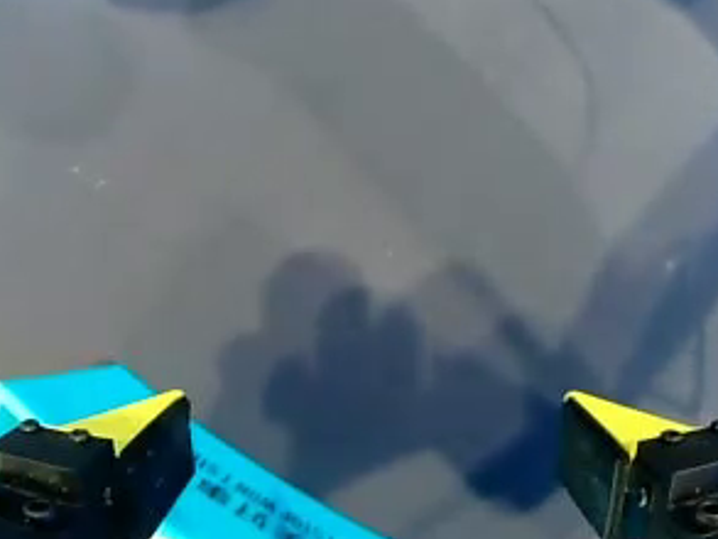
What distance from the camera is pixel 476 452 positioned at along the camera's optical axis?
344 millimetres

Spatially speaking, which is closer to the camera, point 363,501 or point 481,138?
point 363,501

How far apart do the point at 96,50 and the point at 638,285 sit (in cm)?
47.8

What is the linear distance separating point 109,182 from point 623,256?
0.395 metres

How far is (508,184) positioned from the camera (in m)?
0.363

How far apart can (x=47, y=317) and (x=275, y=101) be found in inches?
9.53

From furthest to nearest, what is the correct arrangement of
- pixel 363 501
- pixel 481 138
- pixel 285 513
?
1. pixel 481 138
2. pixel 363 501
3. pixel 285 513

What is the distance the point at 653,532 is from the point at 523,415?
288 millimetres

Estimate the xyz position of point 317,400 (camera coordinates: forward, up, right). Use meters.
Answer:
(0.346, -0.090, -0.028)

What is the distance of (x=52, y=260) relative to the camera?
13.80 inches

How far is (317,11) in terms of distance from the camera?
0.373 m

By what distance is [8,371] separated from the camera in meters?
0.341

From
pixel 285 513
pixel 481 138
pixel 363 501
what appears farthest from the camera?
pixel 481 138

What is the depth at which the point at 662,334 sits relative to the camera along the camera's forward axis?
354 mm

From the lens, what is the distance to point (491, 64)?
372 millimetres

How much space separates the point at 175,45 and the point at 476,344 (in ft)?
1.064

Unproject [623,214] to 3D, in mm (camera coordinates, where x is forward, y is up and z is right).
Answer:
(362, 38, 204)

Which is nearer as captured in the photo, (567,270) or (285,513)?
(285,513)

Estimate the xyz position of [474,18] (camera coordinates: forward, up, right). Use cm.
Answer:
(37.5, 20.1, 9.3)

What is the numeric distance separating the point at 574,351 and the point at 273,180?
25.0 centimetres

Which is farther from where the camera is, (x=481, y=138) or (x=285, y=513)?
(x=481, y=138)

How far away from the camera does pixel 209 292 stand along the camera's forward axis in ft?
1.152

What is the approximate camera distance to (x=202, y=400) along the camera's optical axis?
13.53 inches
